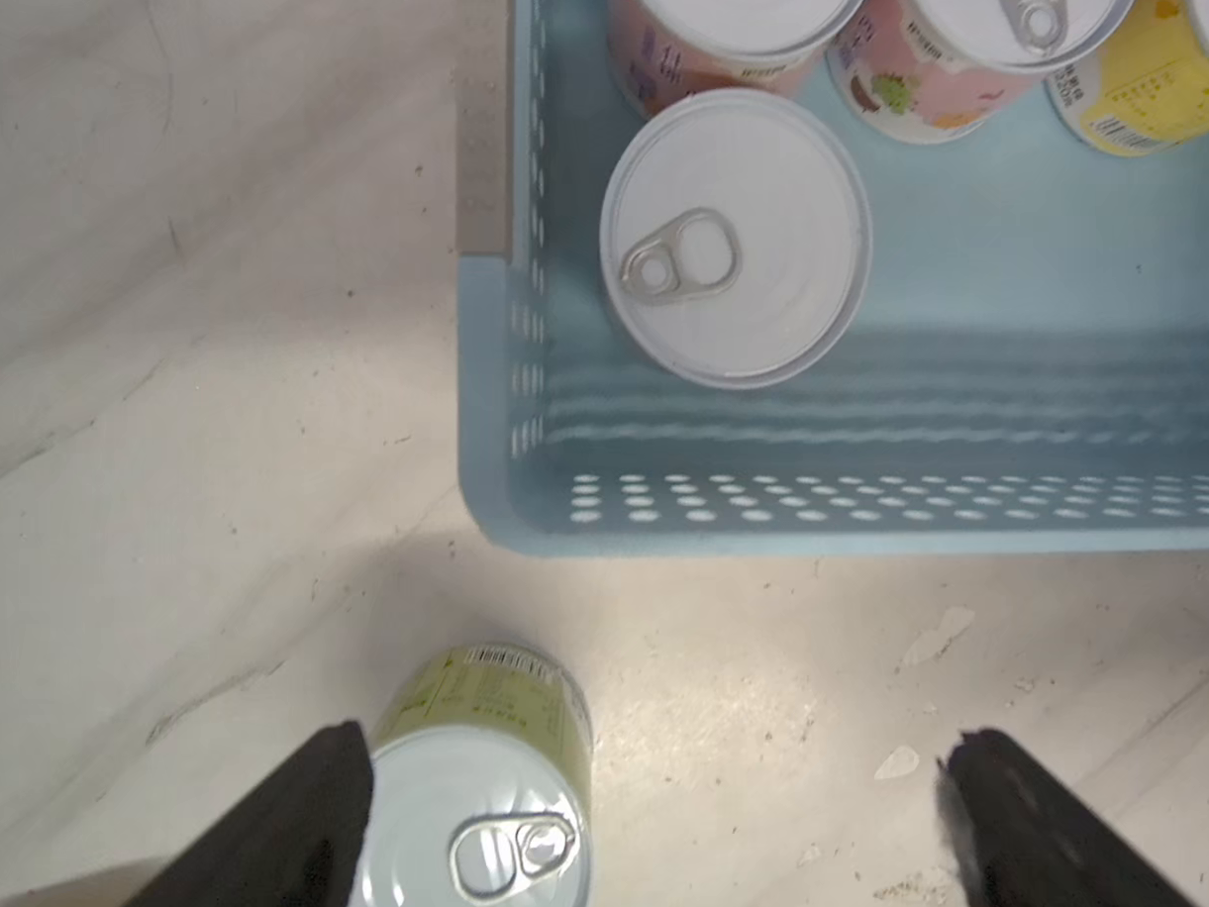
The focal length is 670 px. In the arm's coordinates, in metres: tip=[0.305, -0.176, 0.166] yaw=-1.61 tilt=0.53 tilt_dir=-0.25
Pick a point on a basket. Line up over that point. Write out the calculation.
Basket: pixel (1103, 375)
Spot straight below the gripper: (618, 561)
Gap right in the picture ≈ 0.190 m
Gap up in the picture ≈ 0.063 m
Picture right, in the arm's axes = (cos(yaw), sin(yaw)) = (cos(-1.61), sin(-1.61)) = (-0.039, -0.999)
Picture up, in the arm's axes = (-sin(yaw), cos(yaw)) = (0.999, -0.039)
Move = gap right · picture right + gap up · picture up = 0.190 · (-0.039, -0.999) + 0.063 · (0.999, -0.039) = (0.056, -0.192) m
New position = tip + move = (0.305, -0.176) + (0.056, -0.192) = (0.361, -0.368) m
Length of the move = √(0.056² + (-0.192)²) = 0.200 m
Lined up before the move (within 0.02 m)? 0.200 ≥ 0.02, so no
